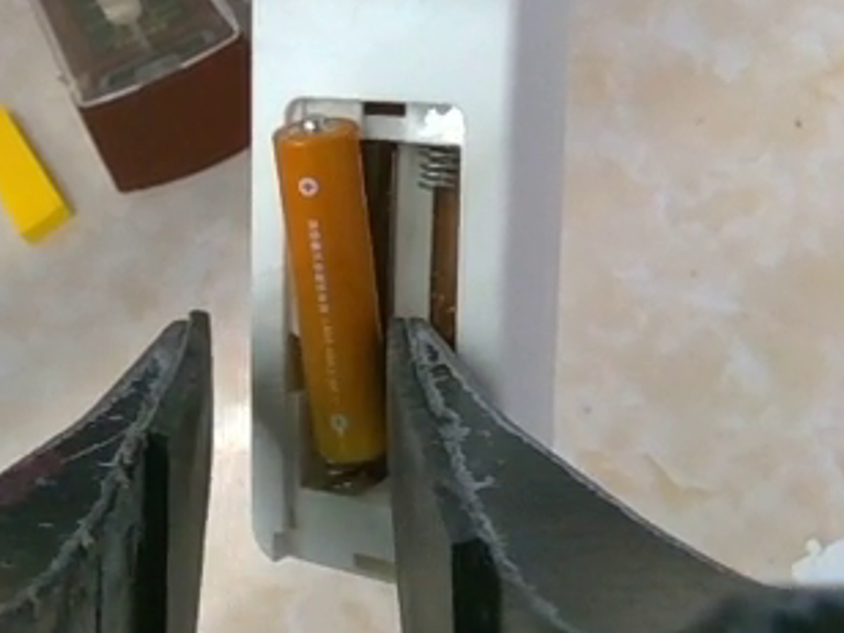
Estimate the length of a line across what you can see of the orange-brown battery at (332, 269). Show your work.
Real span ≈ 4.2 cm
Edges: (314, 120), (356, 465)
Apparent span = sqrt((356 - 314)^2 + (465 - 120)^2) = 348 px
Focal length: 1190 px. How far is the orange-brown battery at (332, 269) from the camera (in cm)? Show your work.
Distance from the camera = focal length * real span / apparent span = 1190 * 4.2 / 348 = 14.4 cm
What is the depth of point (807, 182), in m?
0.49
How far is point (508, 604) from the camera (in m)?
0.07
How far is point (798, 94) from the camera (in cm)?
51.5
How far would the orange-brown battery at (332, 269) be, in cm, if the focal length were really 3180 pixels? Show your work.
Distance from the camera = focal length * real span / apparent span = 3180 * 4.2 / 348 = 38.4 cm
